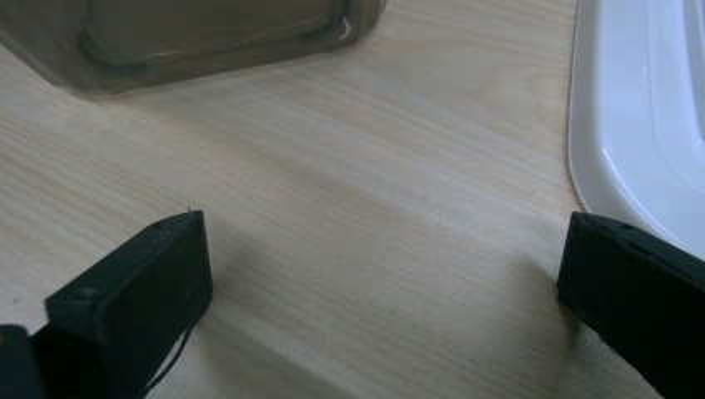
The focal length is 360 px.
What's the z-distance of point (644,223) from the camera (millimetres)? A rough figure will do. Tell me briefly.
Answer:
The depth of point (644,223) is 91 millimeters.
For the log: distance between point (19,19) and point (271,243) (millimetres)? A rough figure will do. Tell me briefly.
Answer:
Measured in 3D, the distance from point (19,19) to point (271,243) is 85 millimeters.
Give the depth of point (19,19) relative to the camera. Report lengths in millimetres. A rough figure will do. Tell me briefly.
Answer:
Relative to the camera, point (19,19) sits at a depth of 91 millimeters.
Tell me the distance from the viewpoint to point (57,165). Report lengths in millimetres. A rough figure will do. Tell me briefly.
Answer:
The depth of point (57,165) is 114 millimeters.
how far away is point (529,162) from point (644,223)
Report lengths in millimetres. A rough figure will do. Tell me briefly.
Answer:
The distance from point (644,223) to point (529,162) is 34 millimeters.
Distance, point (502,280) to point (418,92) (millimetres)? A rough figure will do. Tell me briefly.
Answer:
The direct distance between point (502,280) and point (418,92) works out to 69 millimeters.
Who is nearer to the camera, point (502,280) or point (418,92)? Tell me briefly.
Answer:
Comparing point (502,280) and point (418,92), the smaller distance from the camera belongs to point (502,280).
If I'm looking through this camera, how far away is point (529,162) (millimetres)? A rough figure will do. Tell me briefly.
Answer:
Measured from the camera, point (529,162) is 114 millimeters away.
